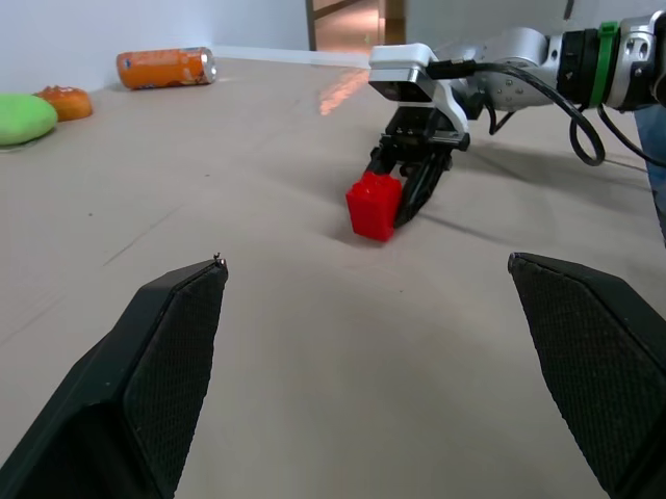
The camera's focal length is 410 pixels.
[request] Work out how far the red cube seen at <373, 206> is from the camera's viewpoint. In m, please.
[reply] around 0.293 metres
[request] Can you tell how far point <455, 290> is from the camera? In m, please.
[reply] around 0.271 metres
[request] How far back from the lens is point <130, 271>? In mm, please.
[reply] around 309 millimetres
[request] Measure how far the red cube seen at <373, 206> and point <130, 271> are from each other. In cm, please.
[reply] around 18.9 centimetres
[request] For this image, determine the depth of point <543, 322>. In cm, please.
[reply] around 8.7 centimetres
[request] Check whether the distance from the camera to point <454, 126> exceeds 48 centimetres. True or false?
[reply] false
